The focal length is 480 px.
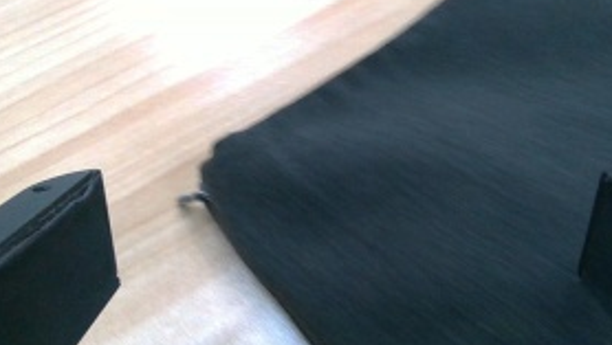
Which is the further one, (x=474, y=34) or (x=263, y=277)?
(x=474, y=34)

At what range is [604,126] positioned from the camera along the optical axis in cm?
16.5

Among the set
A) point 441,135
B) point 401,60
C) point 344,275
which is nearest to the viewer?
point 344,275

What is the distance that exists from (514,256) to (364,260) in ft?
0.148

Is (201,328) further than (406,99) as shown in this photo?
No

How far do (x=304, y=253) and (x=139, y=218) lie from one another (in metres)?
0.060

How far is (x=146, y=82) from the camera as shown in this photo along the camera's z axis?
19.8 centimetres

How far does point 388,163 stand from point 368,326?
0.055m

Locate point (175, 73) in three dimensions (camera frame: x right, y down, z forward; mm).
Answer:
(-53, -40, 199)

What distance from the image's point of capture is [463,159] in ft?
0.536

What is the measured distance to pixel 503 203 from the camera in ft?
0.501

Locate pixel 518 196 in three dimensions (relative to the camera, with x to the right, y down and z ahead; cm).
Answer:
(7.0, 0.8, 15.4)

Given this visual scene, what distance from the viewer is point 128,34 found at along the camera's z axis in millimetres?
213

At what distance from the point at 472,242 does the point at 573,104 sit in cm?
7.1

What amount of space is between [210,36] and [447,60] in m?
0.100

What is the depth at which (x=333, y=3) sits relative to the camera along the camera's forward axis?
21.3cm

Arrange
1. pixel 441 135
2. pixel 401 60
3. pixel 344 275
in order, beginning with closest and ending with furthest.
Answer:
pixel 344 275 → pixel 441 135 → pixel 401 60

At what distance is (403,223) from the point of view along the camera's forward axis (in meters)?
0.151

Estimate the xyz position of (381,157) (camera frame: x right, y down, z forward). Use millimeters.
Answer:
(26, -5, 163)

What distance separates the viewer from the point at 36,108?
0.195 metres

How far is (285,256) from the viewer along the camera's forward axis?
0.496ft

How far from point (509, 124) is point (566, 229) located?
4.6 cm

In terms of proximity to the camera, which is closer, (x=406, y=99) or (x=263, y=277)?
(x=263, y=277)
